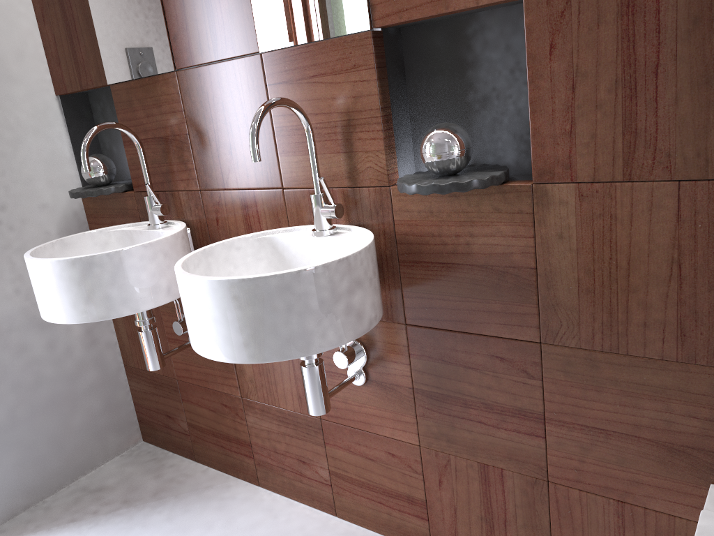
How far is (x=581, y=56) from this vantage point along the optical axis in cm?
102

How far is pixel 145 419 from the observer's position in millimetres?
2283

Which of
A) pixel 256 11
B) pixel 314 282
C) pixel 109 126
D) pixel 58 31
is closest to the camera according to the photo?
pixel 314 282

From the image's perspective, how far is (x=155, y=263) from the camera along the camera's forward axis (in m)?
1.56

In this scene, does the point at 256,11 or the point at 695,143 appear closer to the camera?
the point at 695,143

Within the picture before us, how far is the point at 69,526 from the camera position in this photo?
190cm

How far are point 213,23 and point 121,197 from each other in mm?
708

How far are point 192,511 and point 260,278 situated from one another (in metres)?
1.13

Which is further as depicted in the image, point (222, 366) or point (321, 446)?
point (222, 366)

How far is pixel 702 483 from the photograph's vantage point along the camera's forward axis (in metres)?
1.11

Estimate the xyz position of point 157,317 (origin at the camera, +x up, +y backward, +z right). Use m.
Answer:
(-0.16, -2.03, -0.66)

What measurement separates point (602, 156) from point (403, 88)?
0.48 metres

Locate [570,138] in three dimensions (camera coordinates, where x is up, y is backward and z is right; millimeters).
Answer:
(224, -1072, 369)

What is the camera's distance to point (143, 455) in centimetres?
225

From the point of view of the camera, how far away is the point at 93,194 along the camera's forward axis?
6.18 feet

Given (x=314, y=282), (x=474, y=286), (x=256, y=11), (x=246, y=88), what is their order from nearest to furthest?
(x=314, y=282)
(x=474, y=286)
(x=256, y=11)
(x=246, y=88)

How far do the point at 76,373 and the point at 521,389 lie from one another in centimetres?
155

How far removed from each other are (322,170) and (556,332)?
2.05 feet

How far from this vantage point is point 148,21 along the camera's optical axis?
1623mm

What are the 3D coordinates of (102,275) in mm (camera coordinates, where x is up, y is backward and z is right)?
(-18, -1491, -615)

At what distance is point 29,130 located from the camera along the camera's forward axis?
1942 millimetres

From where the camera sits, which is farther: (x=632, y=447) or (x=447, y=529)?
(x=447, y=529)

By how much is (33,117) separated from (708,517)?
2.05 meters
